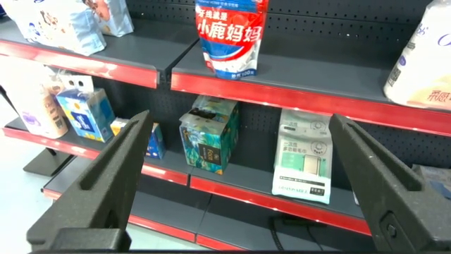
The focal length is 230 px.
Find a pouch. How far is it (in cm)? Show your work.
Position in the image: (231, 35)
Edges: (201, 39), (261, 39)
Apparent span = 261 − 201 = 60 px
True span ≈ 12.1 cm
Depth = focal length × true span ÷ apparent span = 230 × 12.1 ÷ 60 = 46.4 cm
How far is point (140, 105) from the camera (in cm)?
89.7
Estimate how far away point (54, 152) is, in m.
1.422
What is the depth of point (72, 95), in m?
0.767
